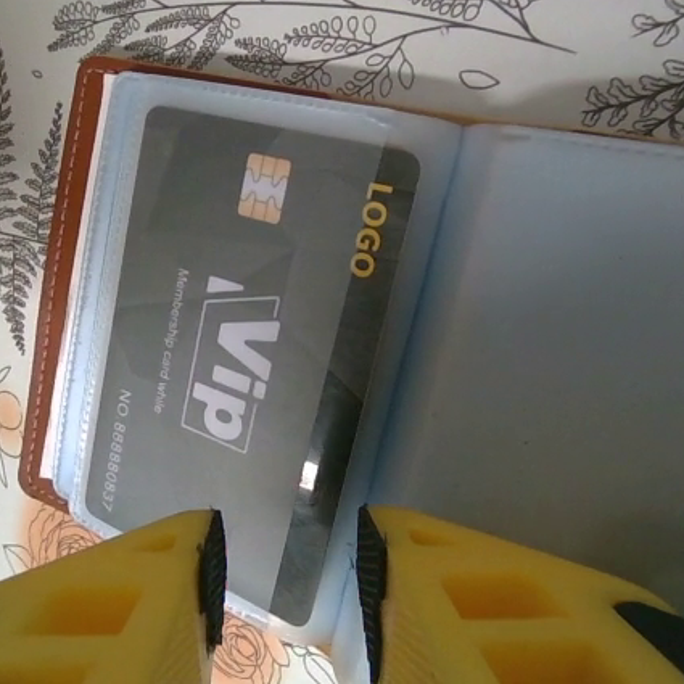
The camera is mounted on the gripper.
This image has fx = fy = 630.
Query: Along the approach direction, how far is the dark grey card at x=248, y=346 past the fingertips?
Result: Around 2.8 centimetres.
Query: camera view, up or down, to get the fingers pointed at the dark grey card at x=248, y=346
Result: Up.
